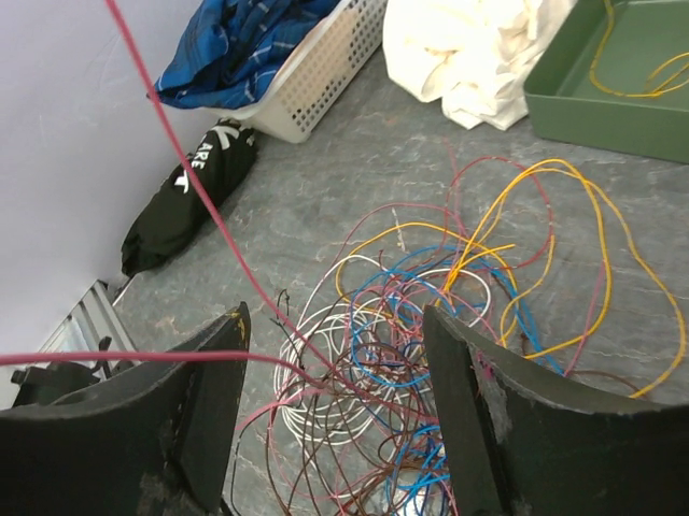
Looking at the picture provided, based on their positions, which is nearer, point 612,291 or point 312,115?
point 612,291

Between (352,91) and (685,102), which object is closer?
(685,102)

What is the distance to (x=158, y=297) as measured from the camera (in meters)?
0.601

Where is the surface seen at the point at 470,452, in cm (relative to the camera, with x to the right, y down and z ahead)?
(3.0, 4.5, 9.8)

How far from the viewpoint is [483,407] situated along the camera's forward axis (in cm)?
8.9

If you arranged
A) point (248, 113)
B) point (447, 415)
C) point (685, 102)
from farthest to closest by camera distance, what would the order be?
point (248, 113) → point (685, 102) → point (447, 415)

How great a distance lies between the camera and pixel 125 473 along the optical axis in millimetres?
63

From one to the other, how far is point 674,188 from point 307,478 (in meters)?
0.380

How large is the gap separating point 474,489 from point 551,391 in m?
0.037

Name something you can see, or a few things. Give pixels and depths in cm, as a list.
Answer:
- table (355, 183): 50.4 cm
- blue checked cloth (249, 44): 48.6 cm

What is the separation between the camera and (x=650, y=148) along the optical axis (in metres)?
0.332

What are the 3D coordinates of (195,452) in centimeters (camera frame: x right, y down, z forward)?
(-3.3, 4.3, 9.3)

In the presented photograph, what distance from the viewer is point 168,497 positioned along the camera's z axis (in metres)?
0.079

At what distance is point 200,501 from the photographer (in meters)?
0.096

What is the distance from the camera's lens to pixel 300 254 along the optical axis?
1.625 ft

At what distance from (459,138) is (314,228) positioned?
0.629ft

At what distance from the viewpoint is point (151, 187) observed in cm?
70.6

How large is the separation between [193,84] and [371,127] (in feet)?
0.735
